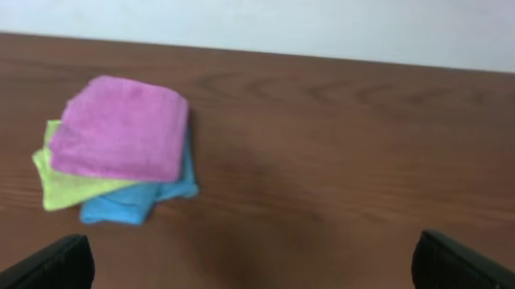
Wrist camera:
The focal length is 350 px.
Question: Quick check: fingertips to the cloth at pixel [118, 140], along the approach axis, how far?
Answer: It's 29.7 cm.

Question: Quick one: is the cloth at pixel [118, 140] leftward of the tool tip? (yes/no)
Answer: Yes

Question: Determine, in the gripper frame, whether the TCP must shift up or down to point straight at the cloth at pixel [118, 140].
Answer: Move the gripper down.

